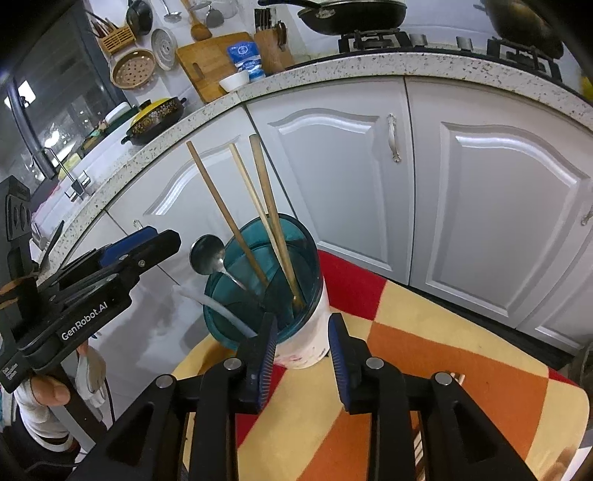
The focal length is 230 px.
Operator: How far back from the lens is the spot at [349, 440]? Report lengths in m.
Robot: around 0.18m
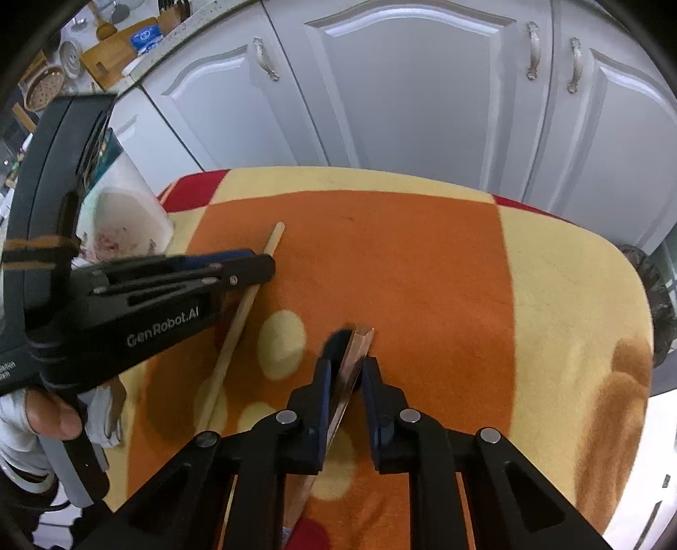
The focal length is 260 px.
Operator: How far back from the lens is the spot at [215, 182]? Report lengths in m.
Robot: around 0.26m
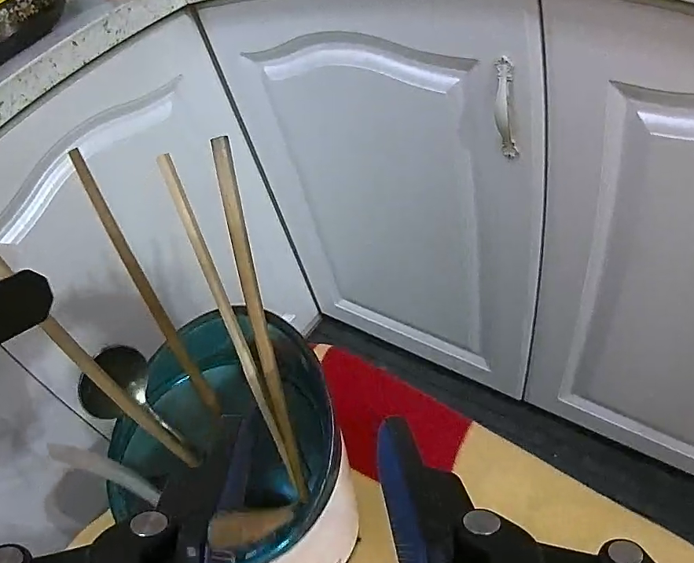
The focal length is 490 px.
Operator: How far back from the lens is the spot at [265, 49]? Report lengths in m.
Robot: around 0.55m
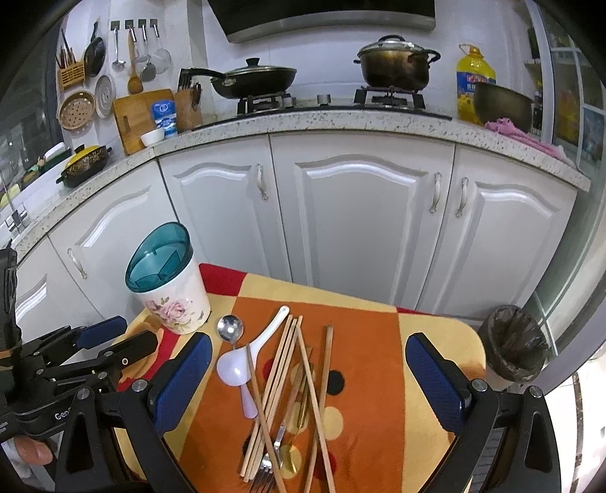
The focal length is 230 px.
Operator: How far back from the lens is the spot at [350, 351]? Report lengths in m.
Robot: around 0.29m
